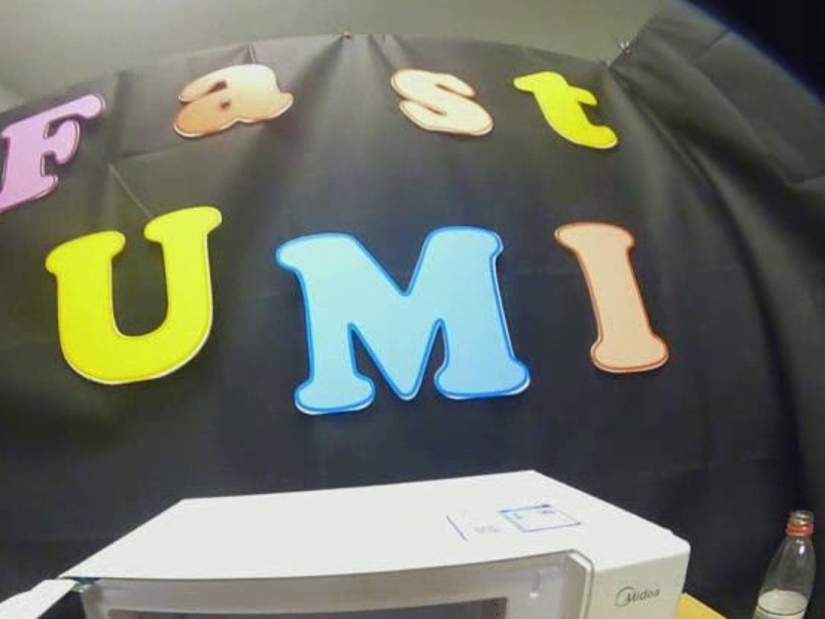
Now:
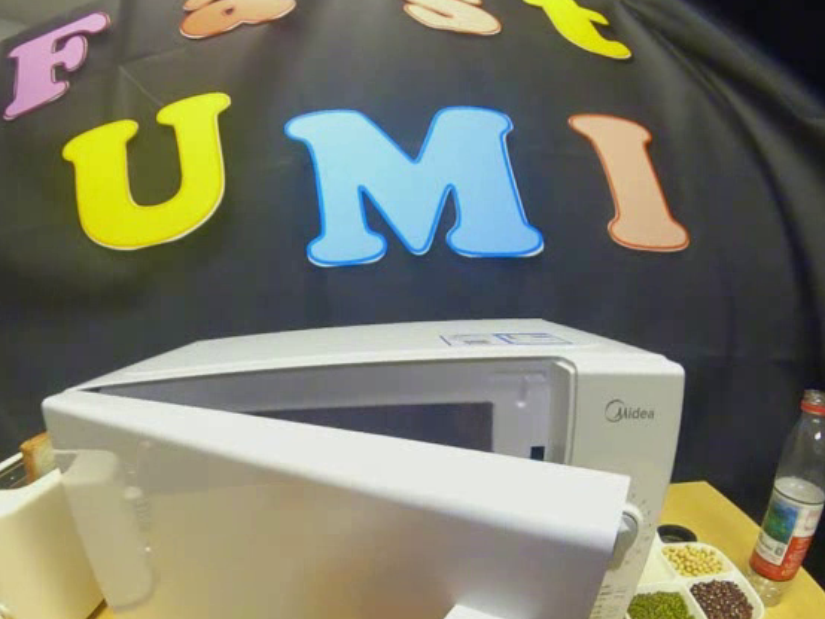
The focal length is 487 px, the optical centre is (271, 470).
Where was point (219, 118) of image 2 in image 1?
[209, 238]
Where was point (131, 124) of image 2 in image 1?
[118, 237]
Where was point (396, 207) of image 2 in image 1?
[386, 347]
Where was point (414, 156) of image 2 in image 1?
[405, 288]
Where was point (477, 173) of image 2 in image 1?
[466, 304]
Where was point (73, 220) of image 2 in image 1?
[54, 344]
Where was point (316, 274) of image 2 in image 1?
[303, 420]
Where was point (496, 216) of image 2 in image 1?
[484, 352]
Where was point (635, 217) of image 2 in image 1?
[616, 337]
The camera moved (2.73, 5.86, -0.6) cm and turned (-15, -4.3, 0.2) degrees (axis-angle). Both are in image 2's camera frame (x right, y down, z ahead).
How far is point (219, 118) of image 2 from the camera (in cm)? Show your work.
Same point in image 1: (209, 238)
Lens distortion: too large to triangulate
Depth: about 55.7 cm
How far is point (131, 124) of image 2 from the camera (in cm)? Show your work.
Same point in image 1: (118, 237)
Lens distortion: too large to triangulate
Depth: about 58.1 cm
